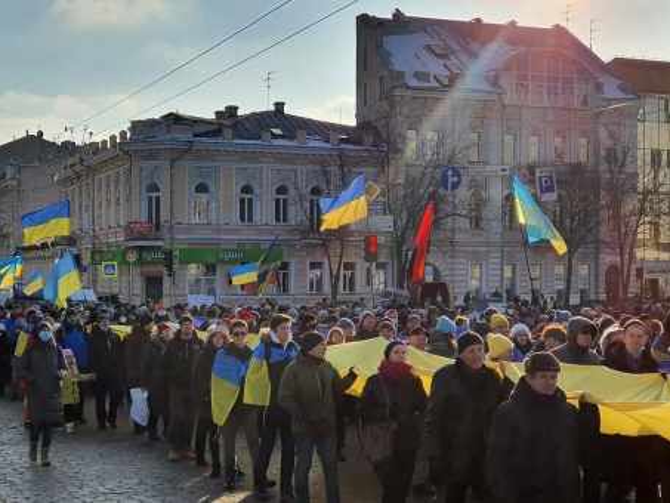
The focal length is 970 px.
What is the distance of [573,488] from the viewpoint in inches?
230

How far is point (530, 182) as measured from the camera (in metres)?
51.7

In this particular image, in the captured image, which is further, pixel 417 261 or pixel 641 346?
pixel 417 261

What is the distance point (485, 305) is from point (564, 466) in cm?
2538

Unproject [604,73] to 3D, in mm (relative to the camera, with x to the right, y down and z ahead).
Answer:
(15742, -10433, 57321)

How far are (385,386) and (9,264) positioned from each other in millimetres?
22103

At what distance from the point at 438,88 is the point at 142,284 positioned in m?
18.4

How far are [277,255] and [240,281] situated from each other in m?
15.3

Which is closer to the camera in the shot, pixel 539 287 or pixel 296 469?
pixel 296 469

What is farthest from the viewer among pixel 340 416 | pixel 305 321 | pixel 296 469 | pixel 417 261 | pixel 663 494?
pixel 417 261

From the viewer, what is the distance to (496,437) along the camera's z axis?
5816 millimetres

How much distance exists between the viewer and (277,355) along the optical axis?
33.2 ft

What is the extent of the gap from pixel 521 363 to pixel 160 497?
398 cm

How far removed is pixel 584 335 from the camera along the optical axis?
9397 millimetres

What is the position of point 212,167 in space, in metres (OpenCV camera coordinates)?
(-5.93, -4.04, 46.66)

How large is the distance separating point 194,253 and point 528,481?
134ft

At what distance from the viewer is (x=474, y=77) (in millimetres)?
52961

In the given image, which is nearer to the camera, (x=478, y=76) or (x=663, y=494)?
(x=663, y=494)

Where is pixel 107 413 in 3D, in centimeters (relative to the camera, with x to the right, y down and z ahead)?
(-379, 270, 1601)

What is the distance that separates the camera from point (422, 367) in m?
10.5

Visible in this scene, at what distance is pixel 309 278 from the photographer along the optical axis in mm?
48236

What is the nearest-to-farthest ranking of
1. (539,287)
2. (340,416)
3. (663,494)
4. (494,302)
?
1. (663,494)
2. (340,416)
3. (494,302)
4. (539,287)

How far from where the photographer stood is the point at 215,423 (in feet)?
36.0
